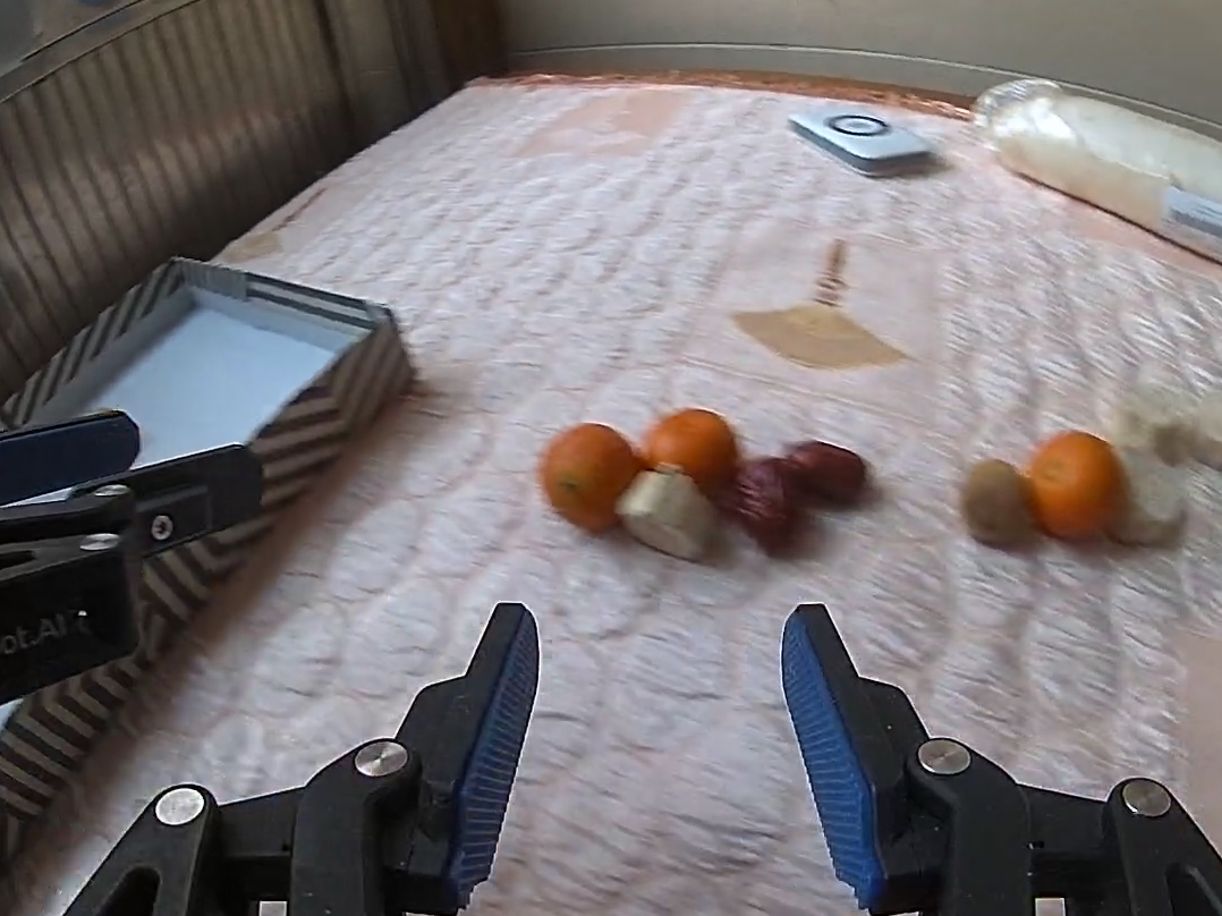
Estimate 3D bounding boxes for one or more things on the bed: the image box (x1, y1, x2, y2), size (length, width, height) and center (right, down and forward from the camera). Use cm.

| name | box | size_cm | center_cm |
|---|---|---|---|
| orange fruit | [1028, 432, 1126, 540] | [3.0, 2.7, 3.0] | [14.3, 1.3, 18.6] |
| brown round nut | [960, 459, 1036, 548] | [2.2, 2.0, 1.9] | [11.9, 1.7, 19.4] |
| white garlic clove | [617, 469, 718, 560] | [2.8, 1.5, 2.5] | [1.7, 1.9, 20.7] |
| orange fruit | [538, 424, 643, 533] | [2.7, 2.5, 2.7] | [-0.6, 0.9, 21.9] |
| dried red date | [723, 458, 800, 554] | [2.4, 2.1, 1.7] | [4.6, 1.7, 21.1] |
| orange fruit | [642, 409, 739, 499] | [2.6, 2.5, 2.4] | [2.7, 0.3, 22.2] |

